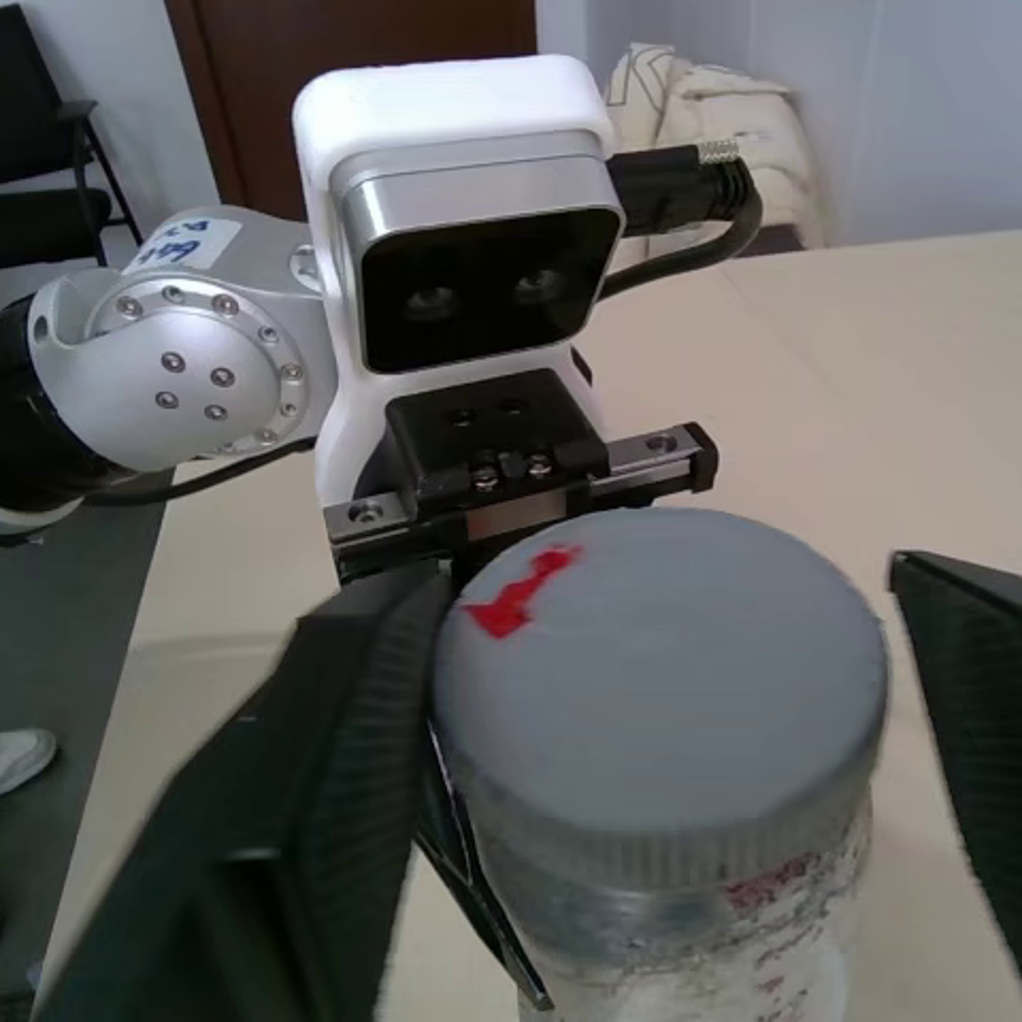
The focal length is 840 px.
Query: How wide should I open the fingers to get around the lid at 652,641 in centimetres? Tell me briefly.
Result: Something like 4 cm.
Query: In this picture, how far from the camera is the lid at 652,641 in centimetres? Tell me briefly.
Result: Maybe 9 cm.
